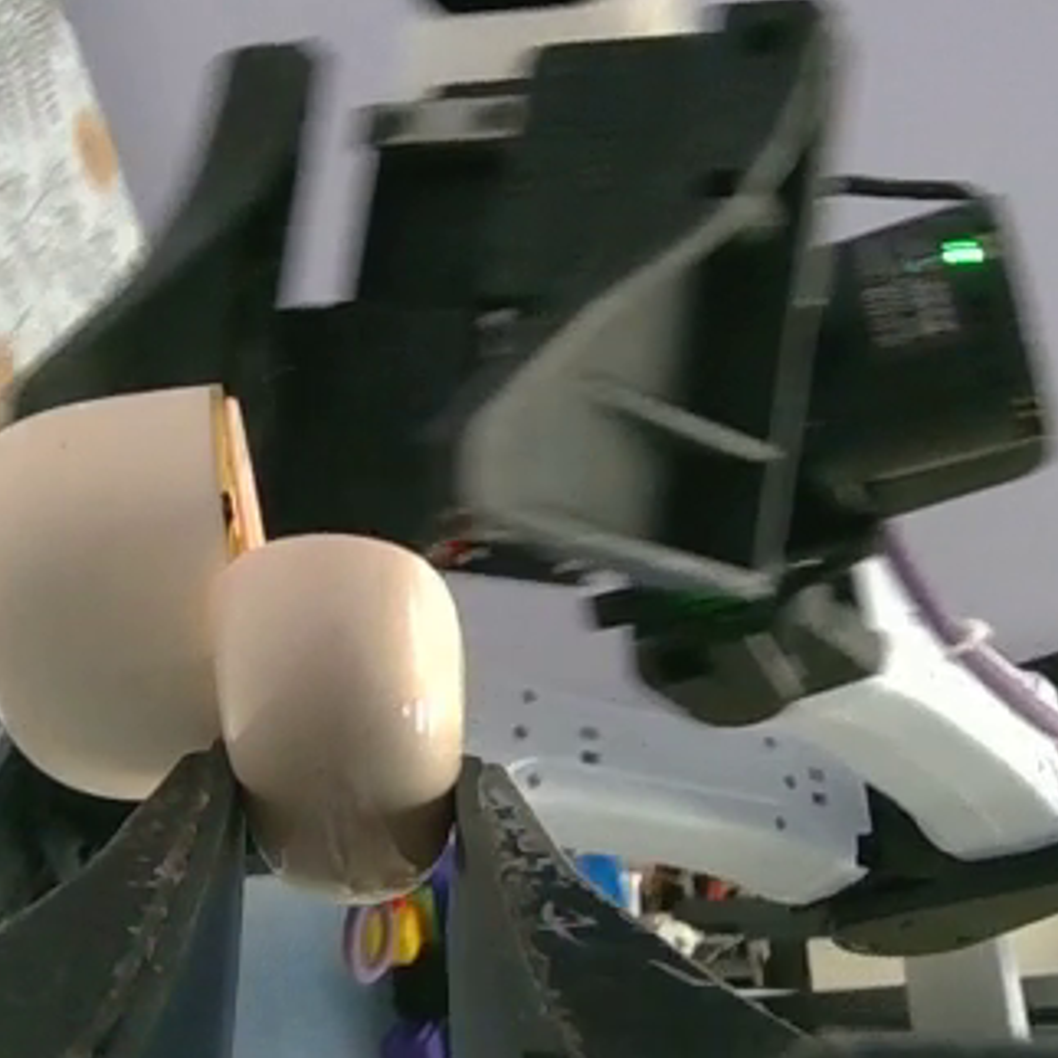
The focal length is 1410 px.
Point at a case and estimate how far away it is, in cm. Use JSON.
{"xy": [348, 692], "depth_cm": 12.4}
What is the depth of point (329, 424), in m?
0.276
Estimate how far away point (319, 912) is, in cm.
82.7
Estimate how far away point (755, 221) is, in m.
0.232
